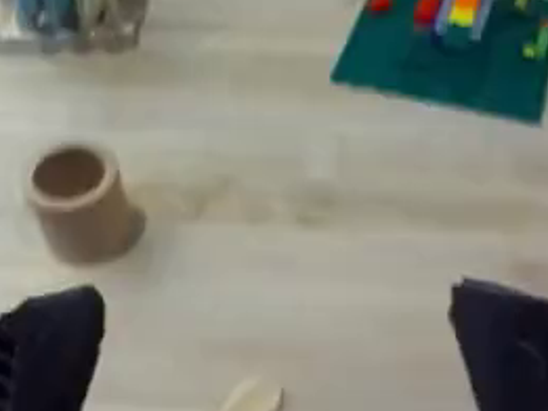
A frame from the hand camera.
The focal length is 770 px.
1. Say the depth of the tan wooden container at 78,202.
45.0 cm
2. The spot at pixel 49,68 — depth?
61.8 cm
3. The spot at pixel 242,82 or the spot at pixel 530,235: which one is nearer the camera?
the spot at pixel 530,235
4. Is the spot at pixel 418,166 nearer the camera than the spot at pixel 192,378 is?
no
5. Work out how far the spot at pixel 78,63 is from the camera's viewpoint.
62.2 cm
